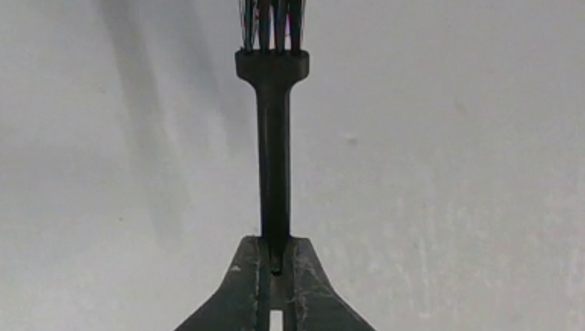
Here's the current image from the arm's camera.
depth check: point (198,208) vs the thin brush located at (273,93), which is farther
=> point (198,208)
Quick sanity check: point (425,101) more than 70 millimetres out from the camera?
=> yep
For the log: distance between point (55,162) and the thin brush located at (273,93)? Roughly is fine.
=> ~69 millimetres
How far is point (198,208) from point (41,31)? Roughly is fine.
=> ~60 millimetres
